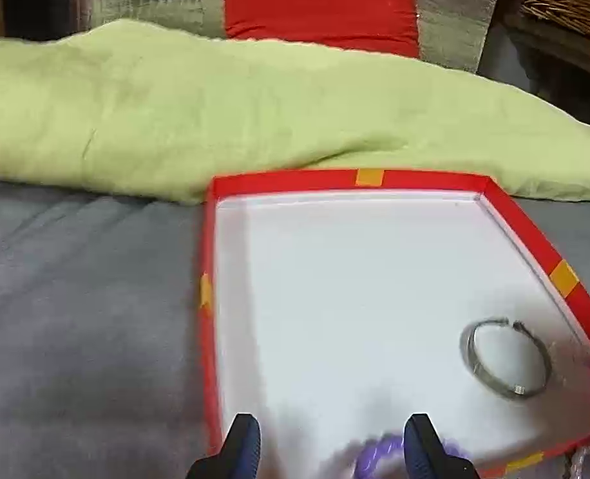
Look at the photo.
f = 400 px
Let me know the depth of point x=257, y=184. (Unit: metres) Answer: 0.339
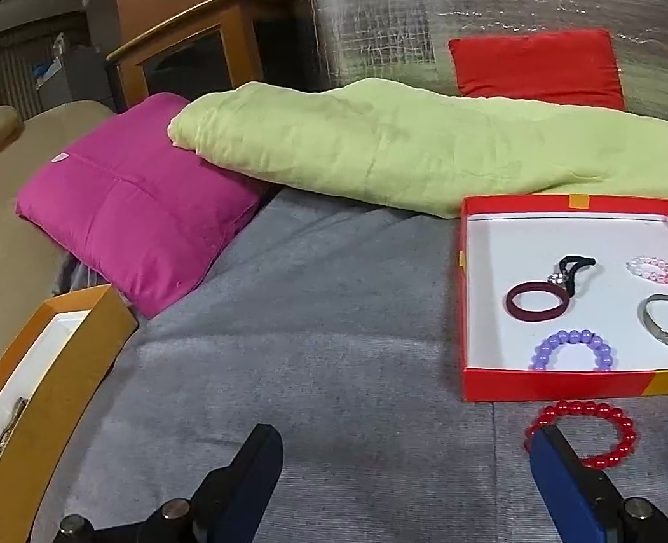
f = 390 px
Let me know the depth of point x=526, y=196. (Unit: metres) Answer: 0.401
